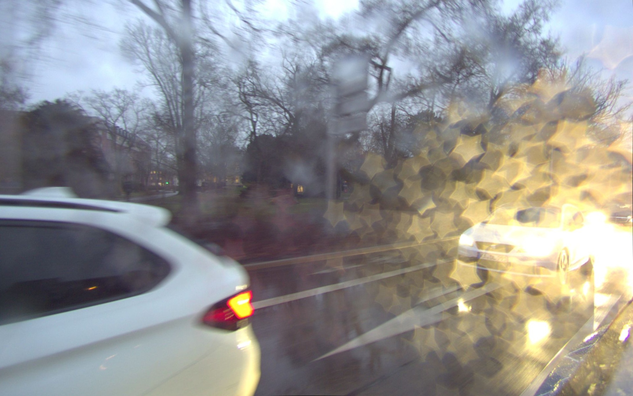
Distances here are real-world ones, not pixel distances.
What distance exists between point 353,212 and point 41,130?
3527cm

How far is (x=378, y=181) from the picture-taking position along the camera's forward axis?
47.5 ft

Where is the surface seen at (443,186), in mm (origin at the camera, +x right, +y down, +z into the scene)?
(7442, -418, 18514)

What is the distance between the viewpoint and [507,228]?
628 centimetres

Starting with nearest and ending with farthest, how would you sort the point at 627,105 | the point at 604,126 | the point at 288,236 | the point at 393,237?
the point at 288,236
the point at 393,237
the point at 604,126
the point at 627,105

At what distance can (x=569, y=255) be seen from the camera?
5859mm

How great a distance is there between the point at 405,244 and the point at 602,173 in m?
44.9

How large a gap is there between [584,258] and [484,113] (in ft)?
52.8

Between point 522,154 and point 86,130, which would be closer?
point 522,154

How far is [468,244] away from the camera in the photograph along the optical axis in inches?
253

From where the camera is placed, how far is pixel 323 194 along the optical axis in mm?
52930

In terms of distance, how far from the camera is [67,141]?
3401cm

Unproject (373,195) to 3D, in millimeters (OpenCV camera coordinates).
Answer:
(2606, 51, 14046)

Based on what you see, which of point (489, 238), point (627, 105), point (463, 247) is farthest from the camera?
point (627, 105)

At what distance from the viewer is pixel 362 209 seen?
42.6 ft

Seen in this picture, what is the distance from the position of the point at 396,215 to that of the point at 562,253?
22.8ft

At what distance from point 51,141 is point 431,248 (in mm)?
36522

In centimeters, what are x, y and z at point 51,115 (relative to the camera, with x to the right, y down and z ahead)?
(-2678, -774, 3357)

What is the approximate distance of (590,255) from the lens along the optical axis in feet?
22.6

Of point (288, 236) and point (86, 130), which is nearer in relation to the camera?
point (288, 236)

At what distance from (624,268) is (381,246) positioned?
524 cm

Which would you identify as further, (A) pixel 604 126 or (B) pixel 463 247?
(A) pixel 604 126

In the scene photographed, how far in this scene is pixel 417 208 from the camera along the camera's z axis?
558 inches
